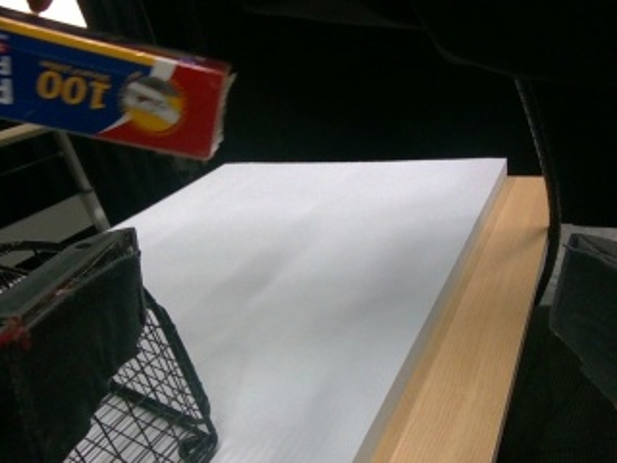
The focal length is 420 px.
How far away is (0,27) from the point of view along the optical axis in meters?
0.21

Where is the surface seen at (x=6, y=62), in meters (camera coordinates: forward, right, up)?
(0.217, -0.157, 0.088)

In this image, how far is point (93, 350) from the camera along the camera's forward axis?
0.07 m

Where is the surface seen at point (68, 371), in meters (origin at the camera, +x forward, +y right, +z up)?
(0.065, -0.037, -0.022)

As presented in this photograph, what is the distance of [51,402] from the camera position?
0.06 meters

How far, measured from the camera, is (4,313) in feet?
0.19

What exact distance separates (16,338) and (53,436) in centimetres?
1.8

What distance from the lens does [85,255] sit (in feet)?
0.25

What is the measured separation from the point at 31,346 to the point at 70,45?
0.687 ft

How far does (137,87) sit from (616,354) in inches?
9.17

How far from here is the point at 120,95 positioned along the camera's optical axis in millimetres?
225

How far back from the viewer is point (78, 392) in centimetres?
6.7

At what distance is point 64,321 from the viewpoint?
6.4cm

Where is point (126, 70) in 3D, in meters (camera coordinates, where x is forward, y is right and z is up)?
(0.220, -0.096, 0.085)

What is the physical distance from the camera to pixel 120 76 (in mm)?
220
